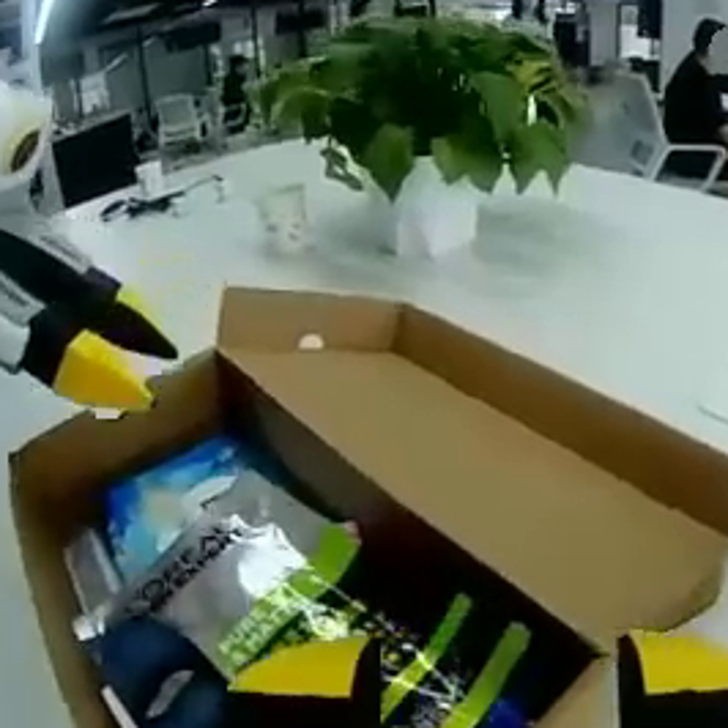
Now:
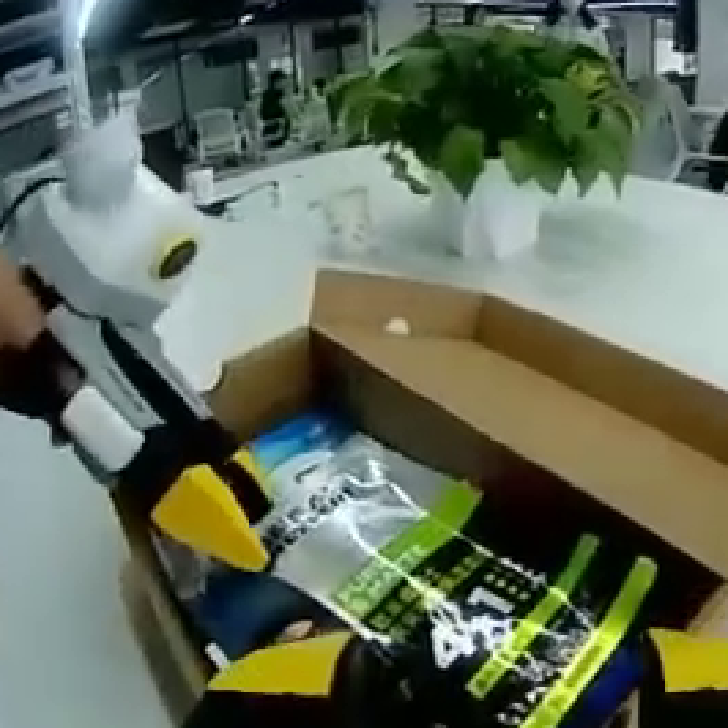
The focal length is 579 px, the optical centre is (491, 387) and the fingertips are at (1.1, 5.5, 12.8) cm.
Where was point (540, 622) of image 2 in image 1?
[409, 685]
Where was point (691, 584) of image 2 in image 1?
[565, 654]
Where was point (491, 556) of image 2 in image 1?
[364, 612]
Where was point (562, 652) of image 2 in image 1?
[427, 720]
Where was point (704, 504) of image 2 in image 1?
[614, 540]
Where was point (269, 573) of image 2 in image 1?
[158, 617]
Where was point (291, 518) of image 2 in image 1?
[183, 559]
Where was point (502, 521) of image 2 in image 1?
[377, 574]
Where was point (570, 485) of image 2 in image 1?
[447, 539]
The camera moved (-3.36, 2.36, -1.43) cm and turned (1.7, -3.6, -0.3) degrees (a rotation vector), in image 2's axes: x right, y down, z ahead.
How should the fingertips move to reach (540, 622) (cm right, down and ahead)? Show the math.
Match in image 1: (409, 685)
Lens distortion: too large to triangulate
Depth ≈ 18.1 cm
Right of the camera ≈ 1.6 cm
Down from the camera ≈ 7.8 cm
Offset = (right, down, depth) - fingertips = (1.6, 7.8, 18.1) - (1.1, 5.5, 12.8) = (0.5, 2.3, 5.3) cm
Is that point where the fingertips would close? no
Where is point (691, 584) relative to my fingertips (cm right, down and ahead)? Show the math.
Match in image 1: (565, 654)
Lens distortion: significant, but it mostly cancels in the depth
Corrected for the turn = (565, 654) rotated by (-1.7, 3.6, 0.3) degrees = (602, 678)
Disparity in y = 678 - 584 = 94 px
Pixels from centre = 678 - 387 = 291 px
Depth = (focal length × move down - pixels from centre × move ahead) / disparity = (579 × 2.36 - 291 × (-1.43)) / 94 = (1366.44 - (-416.13)) / 94 = 1782.57 / 94 = 19.0 cm
Right of the camera ≈ 7.1 cm
Down from the camera ≈ 7.0 cm
Offset = (right, down, depth) - fingertips = (7.1, 7.0, 19.0) - (1.1, 5.5, 12.8) = (6.0, 1.5, 6.2) cm
Is that point where the fingertips would close? no
